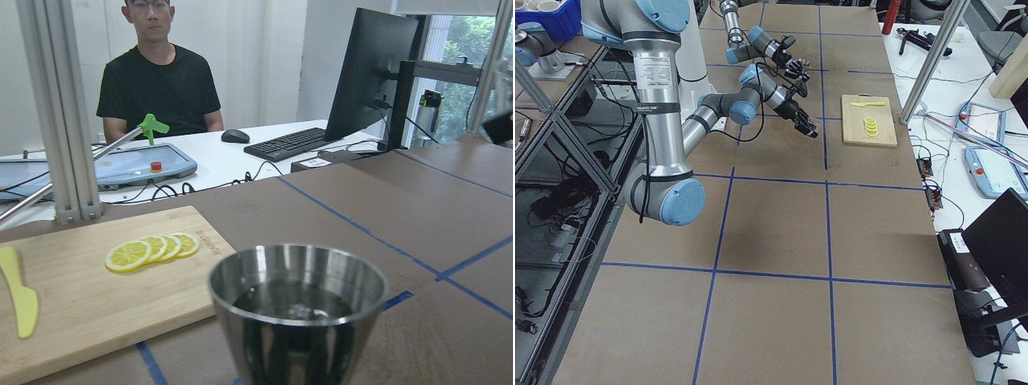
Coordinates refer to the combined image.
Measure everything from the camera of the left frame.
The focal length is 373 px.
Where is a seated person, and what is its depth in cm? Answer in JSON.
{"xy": [160, 80], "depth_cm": 153.9}
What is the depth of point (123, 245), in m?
0.499
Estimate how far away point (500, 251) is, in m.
0.588
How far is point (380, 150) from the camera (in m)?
1.316
